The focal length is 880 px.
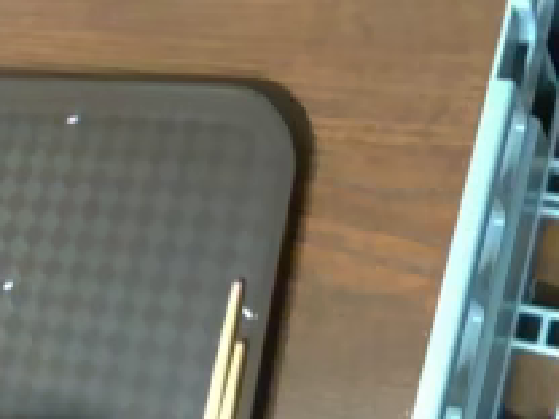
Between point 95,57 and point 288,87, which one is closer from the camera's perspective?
point 288,87

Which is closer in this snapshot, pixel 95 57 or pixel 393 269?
pixel 393 269

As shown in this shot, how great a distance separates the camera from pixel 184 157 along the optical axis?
478 mm

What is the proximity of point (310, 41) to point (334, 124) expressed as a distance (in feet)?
0.167

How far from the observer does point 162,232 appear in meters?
0.471

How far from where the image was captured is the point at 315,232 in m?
0.443

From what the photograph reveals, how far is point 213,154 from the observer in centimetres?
47.1

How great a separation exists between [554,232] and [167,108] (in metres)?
0.220

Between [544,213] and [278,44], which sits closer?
[544,213]

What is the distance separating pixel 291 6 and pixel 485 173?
0.671 feet

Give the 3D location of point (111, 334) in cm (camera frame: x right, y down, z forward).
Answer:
(-9.0, 6.7, 46.7)

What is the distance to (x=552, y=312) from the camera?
0.374 meters

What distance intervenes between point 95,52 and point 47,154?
0.068 meters

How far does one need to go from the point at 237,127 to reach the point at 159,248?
0.253 ft

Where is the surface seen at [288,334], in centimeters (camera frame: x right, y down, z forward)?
(0.5, 6.2, 43.3)

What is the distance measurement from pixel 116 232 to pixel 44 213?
0.051m

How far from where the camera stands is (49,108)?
521 mm

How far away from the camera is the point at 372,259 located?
42.8 cm

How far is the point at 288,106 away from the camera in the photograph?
0.467m

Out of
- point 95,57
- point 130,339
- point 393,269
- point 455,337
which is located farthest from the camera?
point 95,57

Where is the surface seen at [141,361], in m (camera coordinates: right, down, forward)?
(-0.072, 0.080, 0.456)

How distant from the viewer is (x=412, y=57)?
0.448 meters

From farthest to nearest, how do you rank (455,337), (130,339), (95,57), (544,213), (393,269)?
(95,57) > (130,339) > (393,269) > (544,213) > (455,337)
